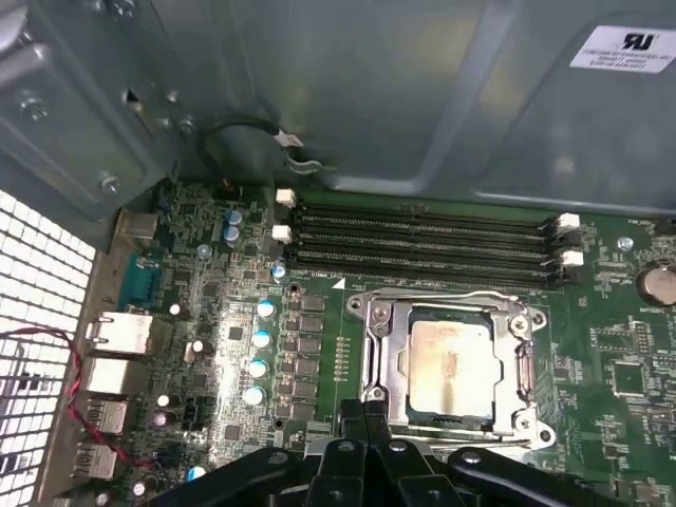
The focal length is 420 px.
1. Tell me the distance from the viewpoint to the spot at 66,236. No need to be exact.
6 inches
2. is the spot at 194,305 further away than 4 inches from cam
Yes
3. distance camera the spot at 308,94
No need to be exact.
7 inches
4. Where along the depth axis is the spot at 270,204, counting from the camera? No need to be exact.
9 inches
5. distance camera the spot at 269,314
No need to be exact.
8 inches
